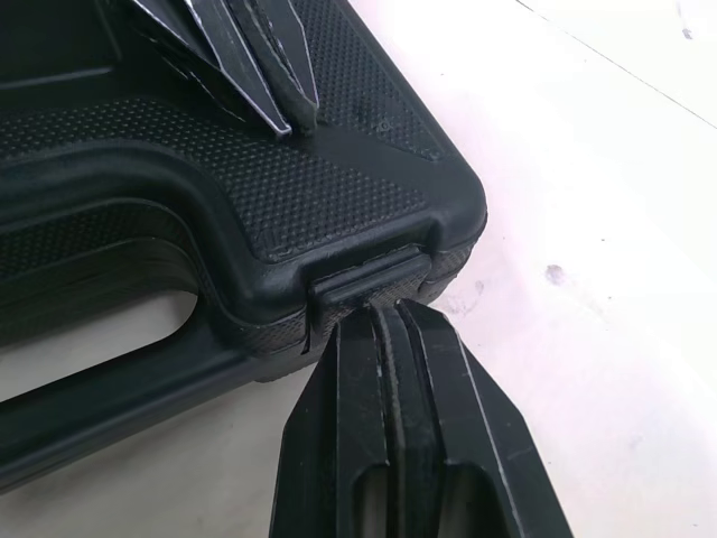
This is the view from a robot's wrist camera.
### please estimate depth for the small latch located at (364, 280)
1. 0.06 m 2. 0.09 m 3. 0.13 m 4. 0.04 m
2. 0.09 m

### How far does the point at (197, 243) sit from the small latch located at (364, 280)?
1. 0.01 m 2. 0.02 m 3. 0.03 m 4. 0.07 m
3. 0.03 m

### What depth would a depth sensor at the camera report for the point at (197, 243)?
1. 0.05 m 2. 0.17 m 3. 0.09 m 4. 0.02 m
3. 0.09 m

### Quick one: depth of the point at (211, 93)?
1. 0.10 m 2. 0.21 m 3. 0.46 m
1. 0.10 m

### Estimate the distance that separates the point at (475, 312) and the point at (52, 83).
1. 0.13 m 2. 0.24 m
1. 0.13 m

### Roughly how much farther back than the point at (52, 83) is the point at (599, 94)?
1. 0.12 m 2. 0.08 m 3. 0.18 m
1. 0.12 m

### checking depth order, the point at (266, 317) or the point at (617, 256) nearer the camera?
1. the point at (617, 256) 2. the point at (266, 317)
2. the point at (266, 317)

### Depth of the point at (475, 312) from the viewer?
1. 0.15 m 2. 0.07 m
1. 0.15 m

